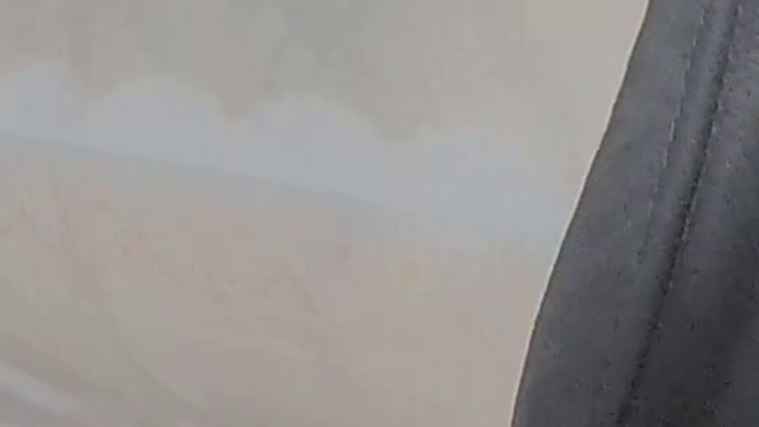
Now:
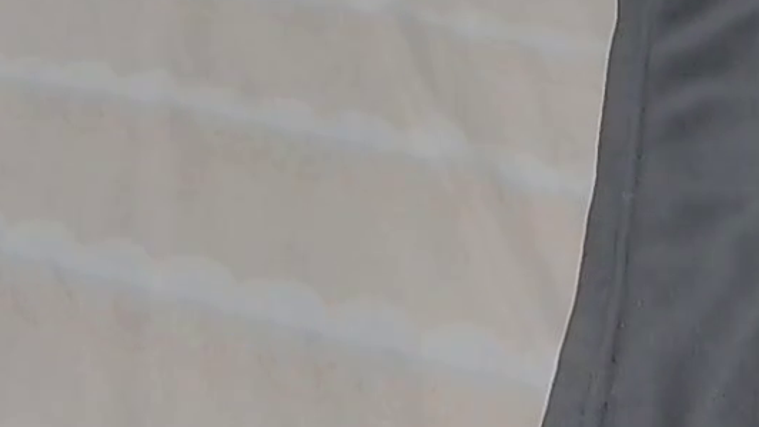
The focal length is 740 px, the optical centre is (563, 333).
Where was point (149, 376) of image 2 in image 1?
out of view
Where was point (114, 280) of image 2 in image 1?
out of view
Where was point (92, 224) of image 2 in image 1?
out of view
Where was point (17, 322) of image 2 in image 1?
out of view
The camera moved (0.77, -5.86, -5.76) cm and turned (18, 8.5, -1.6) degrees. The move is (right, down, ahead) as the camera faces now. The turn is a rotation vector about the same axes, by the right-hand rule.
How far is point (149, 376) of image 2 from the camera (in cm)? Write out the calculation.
Same point in image 1: out of view, so can't triangulate
Estimated depth ≈ 18.9 cm
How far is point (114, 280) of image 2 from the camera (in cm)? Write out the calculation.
Same point in image 1: out of view, so can't triangulate
Estimated depth ≈ 20.2 cm
